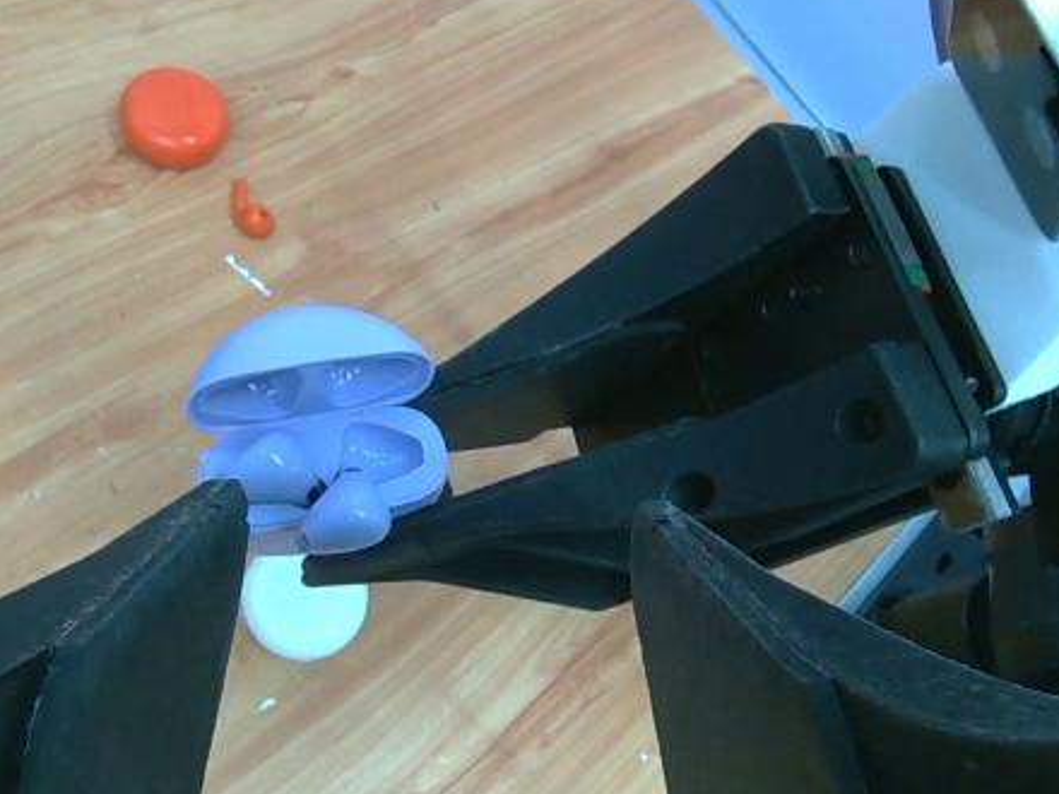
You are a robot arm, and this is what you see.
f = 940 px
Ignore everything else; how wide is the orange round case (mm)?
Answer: 49 mm.
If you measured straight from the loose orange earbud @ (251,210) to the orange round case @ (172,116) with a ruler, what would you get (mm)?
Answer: 54 mm.
